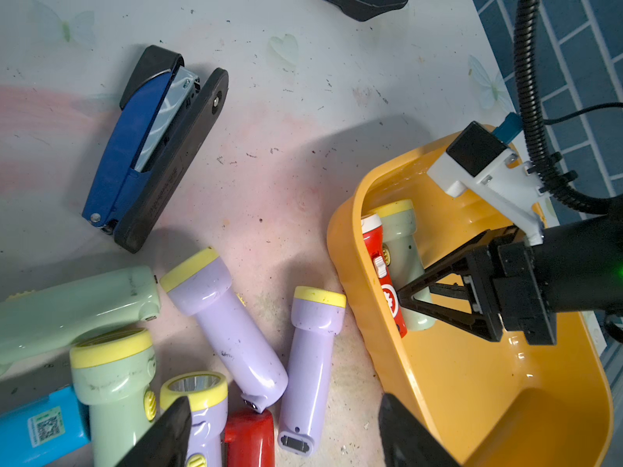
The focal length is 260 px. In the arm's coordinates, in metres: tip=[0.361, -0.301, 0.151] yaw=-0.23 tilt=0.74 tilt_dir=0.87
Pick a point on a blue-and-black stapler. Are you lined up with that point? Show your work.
Blue-and-black stapler: pixel (154, 149)
Going straight down, the gripper lands at: (230, 349)
Offset right in the image ≈ -0.060 m
Offset up in the image ≈ 0.139 m
Image right, in the arm's axes = (cos(yaw), sin(yaw)) = (cos(-0.23), sin(-0.23)) = (0.974, -0.228)
Image up, in the arm's axes = (-sin(yaw), cos(yaw)) = (0.228, 0.974)
Move = offset right × image right + offset up × image up = -0.060 × (0.974, -0.228) + 0.139 × (0.228, 0.974) = (-0.027, 0.149) m
Goal = tip + move = (0.361, -0.301) + (-0.027, 0.149) = (0.334, -0.152) m
Length of the move = √((-0.027)² + 0.149²) = 0.151 m
Lined up (within 0.02 m)? 0.151 ≥ 0.02, so no
